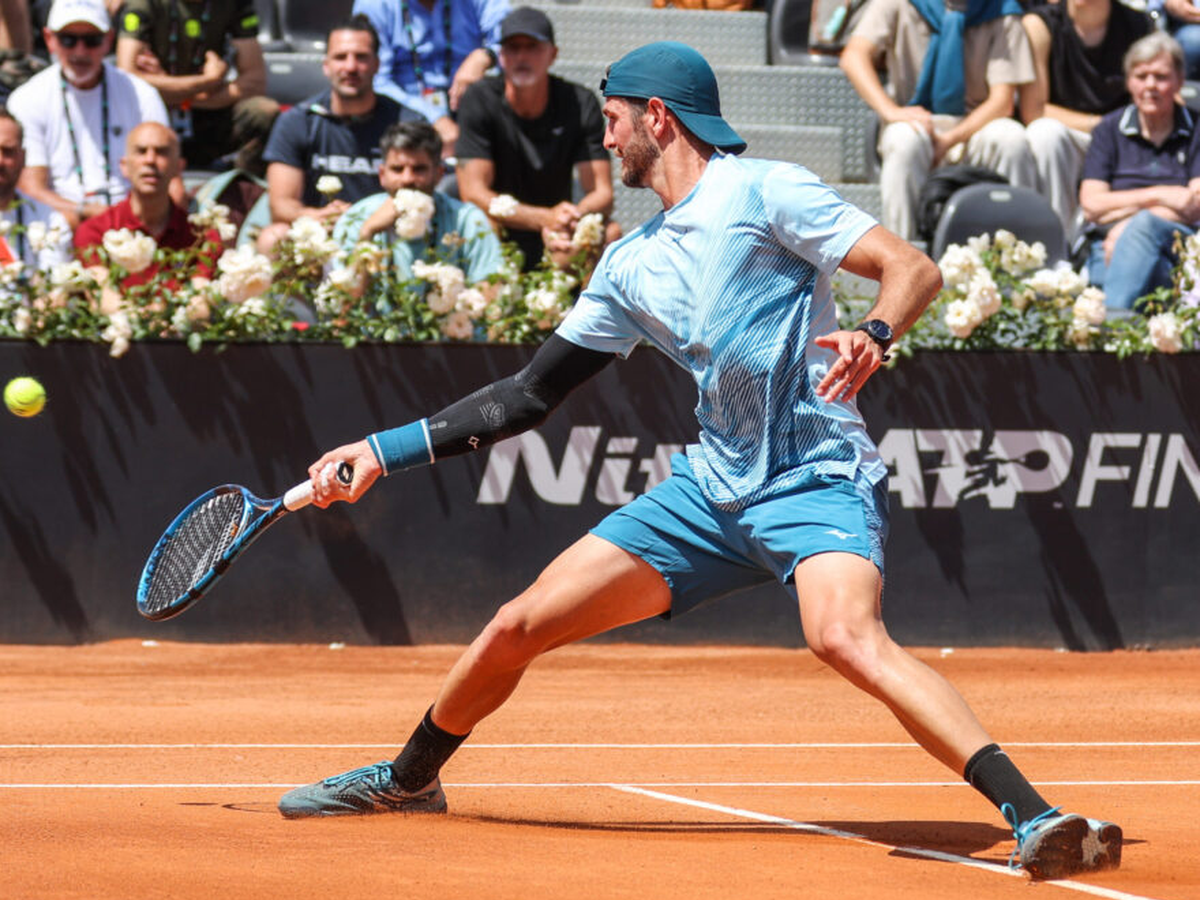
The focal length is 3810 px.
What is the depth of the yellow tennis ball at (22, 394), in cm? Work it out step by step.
Opposite edges: (3, 397), (46, 397)
Actual span ≈ 19.4 cm
Apparent span = 46 − 3 = 43 px
Depth = focal length × actual span ÷ apparent span = 3810 × 19.4 ÷ 43 = 1718.9 cm
